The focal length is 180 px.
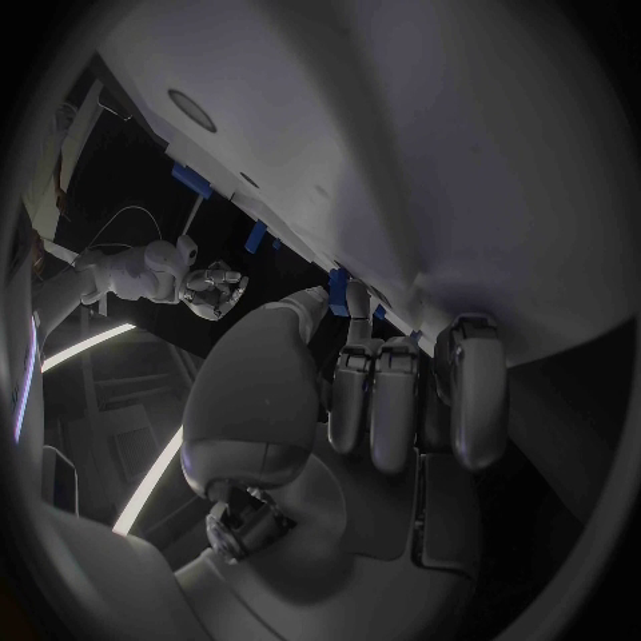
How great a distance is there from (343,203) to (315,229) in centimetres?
5.0

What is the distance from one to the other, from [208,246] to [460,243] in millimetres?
1093

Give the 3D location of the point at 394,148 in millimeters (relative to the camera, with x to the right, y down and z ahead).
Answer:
(13, -26, 27)

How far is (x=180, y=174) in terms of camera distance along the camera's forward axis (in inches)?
6.04

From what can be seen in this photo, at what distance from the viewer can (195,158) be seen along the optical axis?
0.337 ft

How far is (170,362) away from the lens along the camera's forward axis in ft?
5.167

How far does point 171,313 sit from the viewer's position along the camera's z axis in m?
0.883

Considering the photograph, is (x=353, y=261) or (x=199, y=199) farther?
(x=199, y=199)

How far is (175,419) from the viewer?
1442 mm

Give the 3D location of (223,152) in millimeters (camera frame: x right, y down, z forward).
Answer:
(-47, -64, 65)

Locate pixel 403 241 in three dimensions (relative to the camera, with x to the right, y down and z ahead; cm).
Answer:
(2.3, -1.8, 4.7)

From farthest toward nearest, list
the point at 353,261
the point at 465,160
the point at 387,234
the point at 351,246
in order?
1. the point at 353,261
2. the point at 351,246
3. the point at 387,234
4. the point at 465,160

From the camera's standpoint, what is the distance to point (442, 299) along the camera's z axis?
0.223 feet

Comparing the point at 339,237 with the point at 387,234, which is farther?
the point at 339,237

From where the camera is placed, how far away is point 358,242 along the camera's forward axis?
6.0 centimetres

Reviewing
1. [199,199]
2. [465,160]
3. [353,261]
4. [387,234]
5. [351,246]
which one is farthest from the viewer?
[199,199]

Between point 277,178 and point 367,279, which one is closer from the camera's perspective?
point 277,178

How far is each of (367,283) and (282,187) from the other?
7.1 cm

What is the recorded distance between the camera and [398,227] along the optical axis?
42 mm

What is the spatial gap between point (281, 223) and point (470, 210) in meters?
0.208

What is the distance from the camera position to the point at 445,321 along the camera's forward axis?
0.085 m

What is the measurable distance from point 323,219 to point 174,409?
2253mm

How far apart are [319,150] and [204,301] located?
1.503 ft
